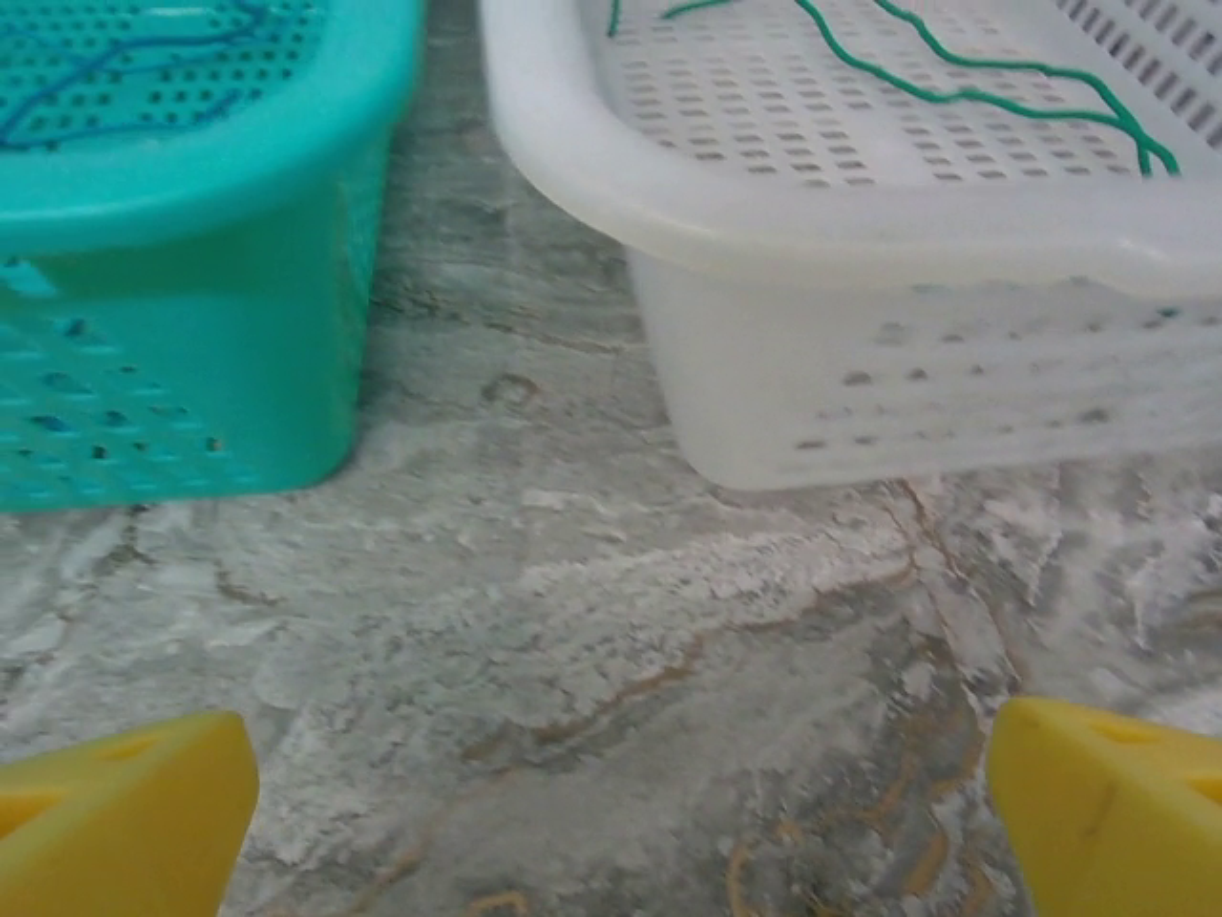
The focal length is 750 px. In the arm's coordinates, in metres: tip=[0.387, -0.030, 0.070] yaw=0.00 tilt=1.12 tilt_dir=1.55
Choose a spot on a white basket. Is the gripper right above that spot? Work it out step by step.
White basket: at (892, 285)
Where the gripper would land: (614, 838)
Offset right in the picture ~ 0.028 m
Offset up in the picture ~ 0.031 m
Picture right, in the arm's axes = (cos(yaw), sin(yaw)) = (cos(0.00), sin(0.00)) = (1.000, 0.000)
Picture up, in the arm's axes = (-sin(yaw), cos(yaw)) = (0.000, 1.000)
Move = offset right * picture right + offset up * picture up = 0.028 * (1.000, 0.000) + 0.031 * (0.000, 1.000) = (0.028, 0.031) m
Goal = tip + move = (0.387, -0.030) + (0.028, 0.031) = (0.415, 0.001) m
Distance to move = sqrt(0.028**2 + 0.031**2) = 0.042 m
Lined up (within 0.02 m)? 0.042 >= 0.02, so no
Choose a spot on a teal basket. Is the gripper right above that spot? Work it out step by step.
Teal basket: at (197, 144)
Where the gripper would land: (614, 838)
Offset right in the picture ~ -0.045 m
Offset up in the picture ~ 0.046 m
Picture right, in the arm's axes = (cos(yaw), sin(yaw)) = (cos(0.00), sin(0.00)) = (1.000, 0.000)
Picture up, in the arm's axes = (-sin(yaw), cos(yaw)) = (0.000, 1.000)
Move = offset right * picture right + offset up * picture up = -0.045 * (1.000, 0.000) + 0.046 * (0.000, 1.000) = (-0.045, 0.046) m
Goal = tip + move = (0.387, -0.030) + (-0.045, 0.046) = (0.342, 0.016) m
Distance to move = sqrt((-0.045)**2 + 0.046**2) = 0.064 m
Lined up (within 0.02 m)? 0.064 >= 0.02, so no
